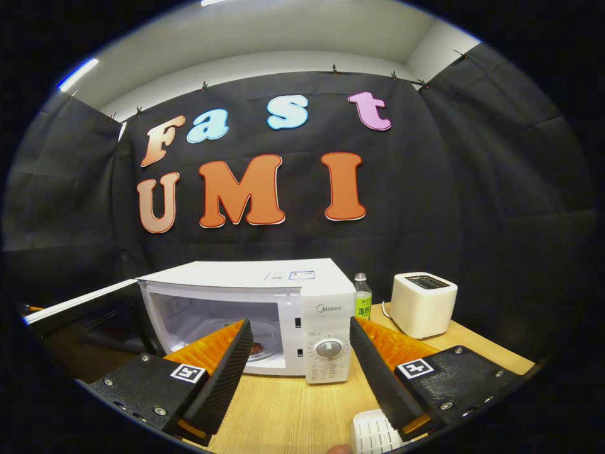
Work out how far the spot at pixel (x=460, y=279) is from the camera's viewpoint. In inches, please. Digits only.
26.5
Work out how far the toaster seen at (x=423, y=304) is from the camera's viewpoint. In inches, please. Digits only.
14.7
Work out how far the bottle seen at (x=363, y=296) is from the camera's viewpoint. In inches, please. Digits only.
18.3
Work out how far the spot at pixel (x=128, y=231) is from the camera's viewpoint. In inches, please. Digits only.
28.7
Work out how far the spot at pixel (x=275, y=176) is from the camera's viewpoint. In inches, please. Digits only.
29.3
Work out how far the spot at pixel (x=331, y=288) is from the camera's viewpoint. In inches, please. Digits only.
10.2
